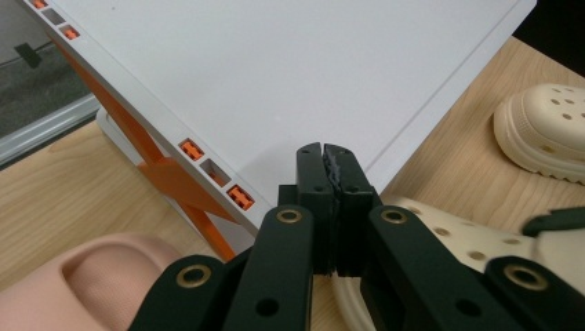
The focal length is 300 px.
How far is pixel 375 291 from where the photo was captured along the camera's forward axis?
0.243ft

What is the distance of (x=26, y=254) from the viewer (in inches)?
9.42

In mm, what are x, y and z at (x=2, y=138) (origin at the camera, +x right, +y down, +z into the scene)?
(-933, -88, 956)

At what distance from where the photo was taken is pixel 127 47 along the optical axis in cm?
13.0

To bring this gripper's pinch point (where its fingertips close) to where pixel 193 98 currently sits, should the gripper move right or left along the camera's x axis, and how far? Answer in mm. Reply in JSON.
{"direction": "left", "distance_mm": 50}

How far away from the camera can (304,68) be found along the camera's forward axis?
138 millimetres

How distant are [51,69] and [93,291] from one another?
1.245 metres

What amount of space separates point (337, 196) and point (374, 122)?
0.191ft

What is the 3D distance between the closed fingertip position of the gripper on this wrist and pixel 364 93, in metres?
0.051

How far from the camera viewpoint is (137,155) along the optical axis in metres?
0.281

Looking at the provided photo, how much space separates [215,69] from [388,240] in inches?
4.07

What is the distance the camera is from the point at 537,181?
340 mm

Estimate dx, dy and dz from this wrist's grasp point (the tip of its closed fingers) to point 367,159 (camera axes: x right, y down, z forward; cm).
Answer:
(2.0, -1.0, 0.5)

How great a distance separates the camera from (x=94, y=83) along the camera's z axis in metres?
0.154

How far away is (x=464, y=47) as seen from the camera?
0.521 ft

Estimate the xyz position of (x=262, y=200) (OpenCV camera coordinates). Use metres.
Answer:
(-0.009, 0.010, 0.090)

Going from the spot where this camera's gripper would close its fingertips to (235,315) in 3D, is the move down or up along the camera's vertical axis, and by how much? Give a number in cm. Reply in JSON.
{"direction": "down", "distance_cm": 1.6}

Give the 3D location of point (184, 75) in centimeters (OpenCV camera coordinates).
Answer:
(-4.6, -3.9, 12.7)

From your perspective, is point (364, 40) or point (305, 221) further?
point (364, 40)

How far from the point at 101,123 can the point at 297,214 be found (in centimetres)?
29.9

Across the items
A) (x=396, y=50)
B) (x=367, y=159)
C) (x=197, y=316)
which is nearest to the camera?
(x=197, y=316)

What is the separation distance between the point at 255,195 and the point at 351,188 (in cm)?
3.1

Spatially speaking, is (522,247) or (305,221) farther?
(522,247)

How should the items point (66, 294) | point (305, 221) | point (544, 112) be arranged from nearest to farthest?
point (305, 221)
point (66, 294)
point (544, 112)

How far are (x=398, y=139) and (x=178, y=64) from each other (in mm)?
99

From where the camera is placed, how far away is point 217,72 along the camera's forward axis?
130 millimetres

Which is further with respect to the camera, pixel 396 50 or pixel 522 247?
pixel 522 247
